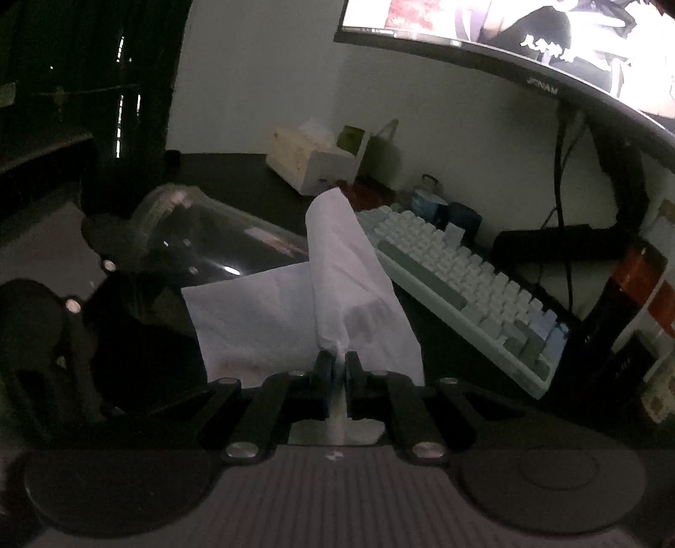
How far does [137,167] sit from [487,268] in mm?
531

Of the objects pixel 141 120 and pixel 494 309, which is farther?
pixel 141 120

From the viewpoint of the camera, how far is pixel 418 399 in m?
0.076

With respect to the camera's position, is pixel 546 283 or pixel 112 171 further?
pixel 546 283

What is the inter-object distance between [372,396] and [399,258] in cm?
27.5

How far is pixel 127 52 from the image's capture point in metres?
0.773

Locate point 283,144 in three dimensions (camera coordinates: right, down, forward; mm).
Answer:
(-90, -218, 500)

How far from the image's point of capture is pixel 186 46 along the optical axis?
89.9 centimetres

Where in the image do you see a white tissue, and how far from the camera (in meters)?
(338, 291), 0.146 meters

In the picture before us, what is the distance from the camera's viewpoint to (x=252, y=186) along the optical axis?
1.482 feet

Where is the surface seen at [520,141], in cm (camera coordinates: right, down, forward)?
(32.3, -23.6, 46.0)

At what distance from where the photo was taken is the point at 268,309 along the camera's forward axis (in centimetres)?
15.8

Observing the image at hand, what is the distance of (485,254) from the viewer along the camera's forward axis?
20.02 inches

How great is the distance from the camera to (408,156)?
0.637 m

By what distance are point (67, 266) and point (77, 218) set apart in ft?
0.130

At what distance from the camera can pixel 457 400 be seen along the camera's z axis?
0.073 metres

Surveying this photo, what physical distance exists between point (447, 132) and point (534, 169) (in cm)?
19.2

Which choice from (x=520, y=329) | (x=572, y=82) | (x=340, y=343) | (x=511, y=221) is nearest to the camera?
(x=340, y=343)
